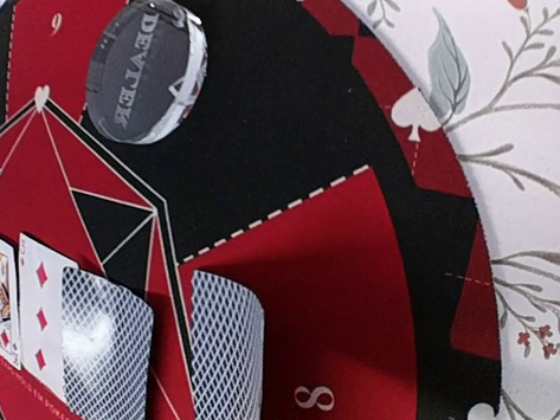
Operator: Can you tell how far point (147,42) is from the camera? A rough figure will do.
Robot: around 14 centimeters
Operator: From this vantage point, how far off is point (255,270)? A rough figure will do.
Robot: around 13 centimeters
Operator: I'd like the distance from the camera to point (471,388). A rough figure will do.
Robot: around 10 centimeters
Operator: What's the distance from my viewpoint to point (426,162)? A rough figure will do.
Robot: around 10 centimeters
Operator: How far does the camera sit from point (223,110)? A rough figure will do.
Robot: around 13 centimeters
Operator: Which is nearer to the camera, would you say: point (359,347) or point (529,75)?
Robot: point (529,75)
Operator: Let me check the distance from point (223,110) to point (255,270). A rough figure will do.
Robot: around 5 centimeters
